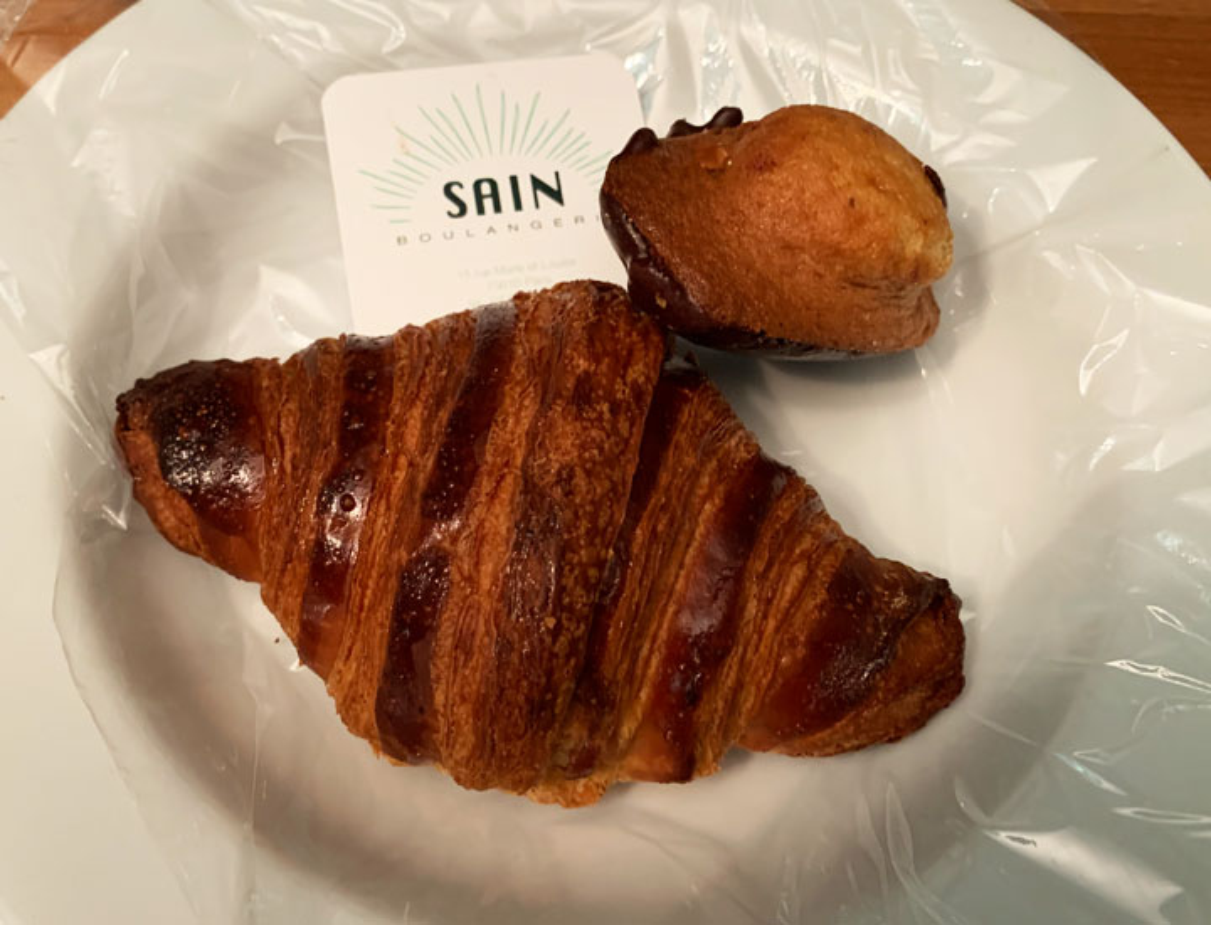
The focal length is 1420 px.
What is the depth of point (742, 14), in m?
0.30
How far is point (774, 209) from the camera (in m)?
0.24
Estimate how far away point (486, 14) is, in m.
0.30
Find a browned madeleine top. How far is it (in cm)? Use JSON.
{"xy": [781, 231], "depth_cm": 24.3}
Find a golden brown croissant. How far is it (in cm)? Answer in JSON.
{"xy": [540, 552], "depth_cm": 21.8}
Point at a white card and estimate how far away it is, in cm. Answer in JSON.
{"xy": [475, 182], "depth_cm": 29.5}
